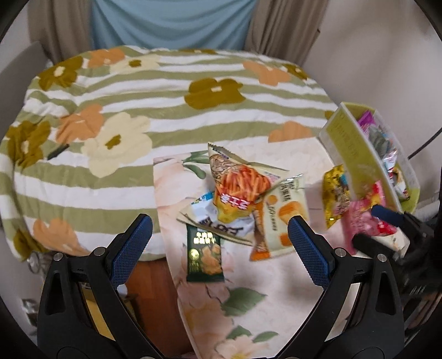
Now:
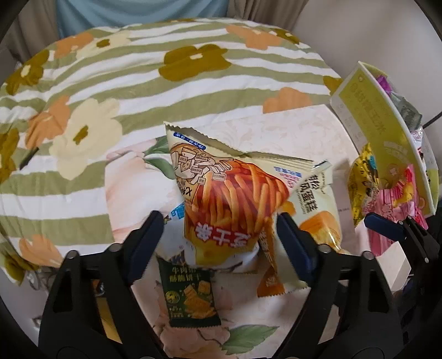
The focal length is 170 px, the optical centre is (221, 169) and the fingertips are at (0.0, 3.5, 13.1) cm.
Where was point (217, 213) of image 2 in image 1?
[233, 189]
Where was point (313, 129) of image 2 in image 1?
[301, 156]
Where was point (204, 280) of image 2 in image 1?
[217, 244]
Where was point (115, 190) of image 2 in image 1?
[161, 181]
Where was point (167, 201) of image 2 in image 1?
[197, 191]
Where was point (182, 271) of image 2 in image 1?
[203, 236]
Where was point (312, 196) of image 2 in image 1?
[288, 192]
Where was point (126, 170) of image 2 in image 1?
[170, 170]
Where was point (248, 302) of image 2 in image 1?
[245, 267]
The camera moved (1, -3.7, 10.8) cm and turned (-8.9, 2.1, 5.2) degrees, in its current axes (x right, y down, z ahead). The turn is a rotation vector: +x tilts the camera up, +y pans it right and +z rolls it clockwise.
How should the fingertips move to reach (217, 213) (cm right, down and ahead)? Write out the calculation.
Match in image 1: (233, 189)
Lens distortion: small
With the camera's turn undone = (233, 189) rotated by (8.9, -2.1, -5.2) degrees = (227, 162)
Shift in y = 162 - 213 = -51 px
Pixels from centre = 162 - 169 = -7 px
Depth = (focal length * move down - pixels from centre * move ahead) / shift = (170 * (-3.7) - (-7) * 10.8) / (-51) = (-629 - (-75.6)) / (-51) = -553.4 / (-51) = 10.9 cm
Right of the camera = (x - centre x) * depth / focal length = (217 - 221) * 10.9 / 170 = -0.3 cm
Down from the camera = (y - centre y) * depth / focal length = (213 - 169) * 10.9 / 170 = 2.8 cm
From the fingertips = (right, down, depth) - fingertips = (-0.3, 2.8, 10.9) - (0.0, 3.5, 13.1) = (-0.3, -0.7, -2.2) cm
Would the fingertips close on that exact spot? maybe
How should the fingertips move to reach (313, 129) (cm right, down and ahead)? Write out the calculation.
Match in image 1: (301, 156)
Lens distortion: too large to triangulate
Depth ~ 25.8 cm
Right of the camera ~ 16.1 cm
Down from the camera ~ -6.9 cm
From the fingertips = (right, down, depth) - fingertips = (16.1, -6.9, 25.8) - (0.0, 3.5, 13.1) = (16.1, -10.4, 12.7) cm
Would the fingertips close on that exact spot? no
